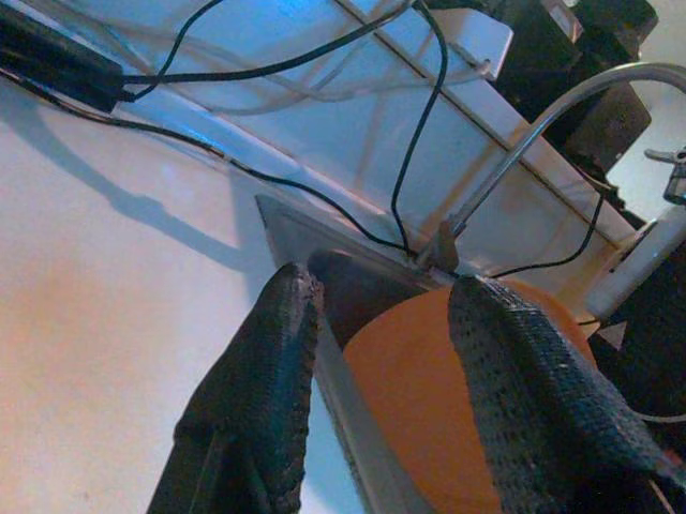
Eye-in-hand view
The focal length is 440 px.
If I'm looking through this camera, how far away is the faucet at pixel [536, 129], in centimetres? Somewhere near 53 cm.
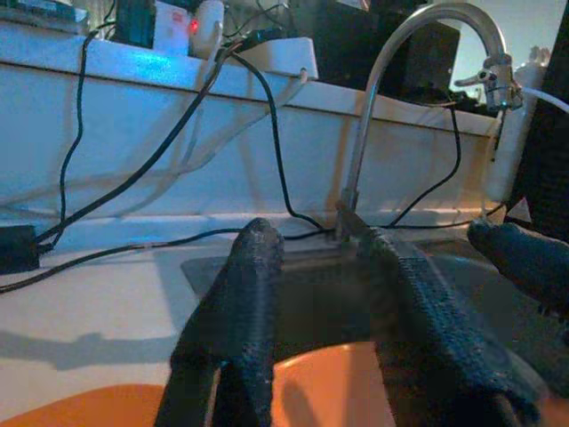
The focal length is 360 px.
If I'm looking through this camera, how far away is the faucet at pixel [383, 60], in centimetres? Somewhere near 49 cm.
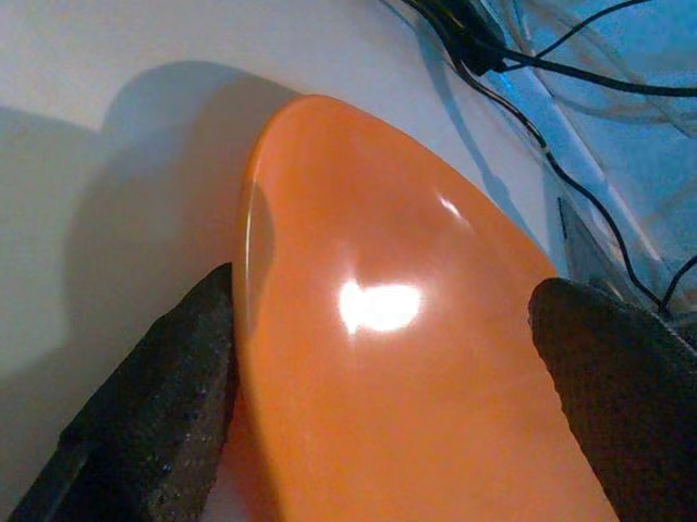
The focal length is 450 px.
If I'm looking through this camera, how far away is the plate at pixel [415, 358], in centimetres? Somewhere near 16 cm.
